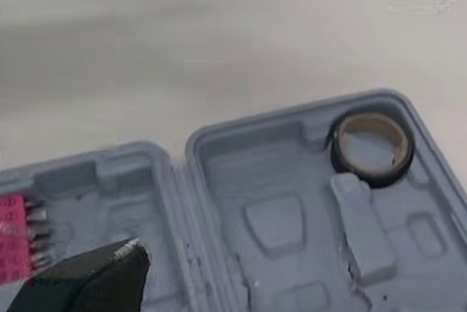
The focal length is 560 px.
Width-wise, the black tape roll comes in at 42 mm.
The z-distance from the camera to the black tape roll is 287 mm.
